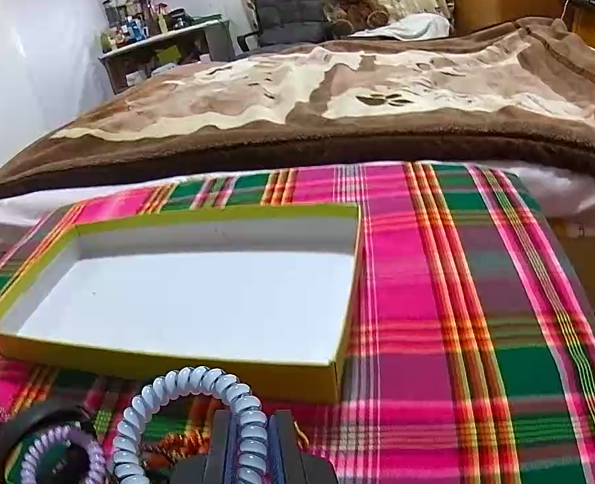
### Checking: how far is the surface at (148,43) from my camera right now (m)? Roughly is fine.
roughly 2.24 m

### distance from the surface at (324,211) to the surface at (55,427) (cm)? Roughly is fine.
roughly 23 cm

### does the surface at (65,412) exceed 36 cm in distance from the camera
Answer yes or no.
no

